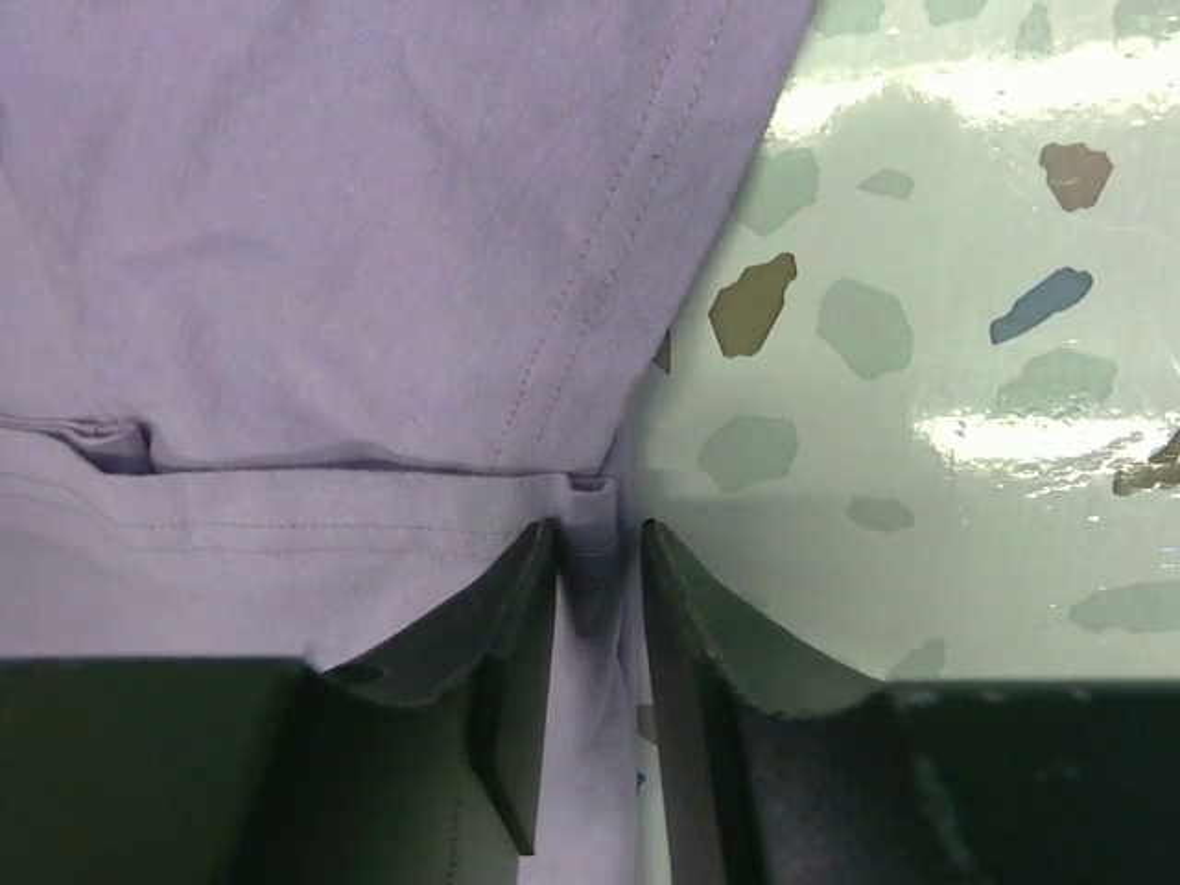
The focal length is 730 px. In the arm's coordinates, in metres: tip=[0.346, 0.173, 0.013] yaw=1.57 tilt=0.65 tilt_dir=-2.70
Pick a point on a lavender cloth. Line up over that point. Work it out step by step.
Lavender cloth: at (325, 238)
Where the gripper would land: (598, 541)
Offset right in the picture ~ -0.058 m
Offset up in the picture ~ 0.060 m
Picture right, in the arm's axes = (cos(yaw), sin(yaw)) = (cos(1.57), sin(1.57)) = (0.001, 1.000)
Picture up, in the arm's axes = (-sin(yaw), cos(yaw)) = (-1.000, 0.001)
Move = offset right * picture right + offset up * picture up = -0.058 * (0.001, 1.000) + 0.060 * (-1.000, 0.001) = (-0.060, -0.058) m
Goal = tip + move = (0.346, 0.173) + (-0.060, -0.058) = (0.286, 0.115) m
Distance to move = sqrt((-0.060)**2 + (-0.058)**2) = 0.083 m
Lined up to begin with (within 0.02 m)? 0.083 >= 0.02, so no
